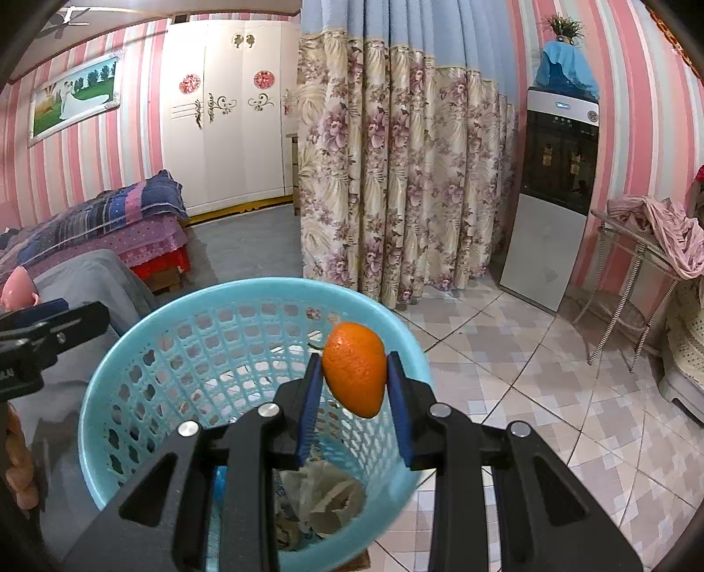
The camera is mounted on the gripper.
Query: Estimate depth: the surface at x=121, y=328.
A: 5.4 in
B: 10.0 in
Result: B
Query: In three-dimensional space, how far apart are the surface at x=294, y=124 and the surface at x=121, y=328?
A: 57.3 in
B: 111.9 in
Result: B
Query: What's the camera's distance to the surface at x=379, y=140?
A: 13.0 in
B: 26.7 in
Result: B
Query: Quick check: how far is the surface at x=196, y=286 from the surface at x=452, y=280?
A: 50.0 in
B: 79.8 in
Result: A
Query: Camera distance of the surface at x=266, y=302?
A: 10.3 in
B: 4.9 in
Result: A
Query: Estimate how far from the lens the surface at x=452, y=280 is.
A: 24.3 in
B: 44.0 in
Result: B
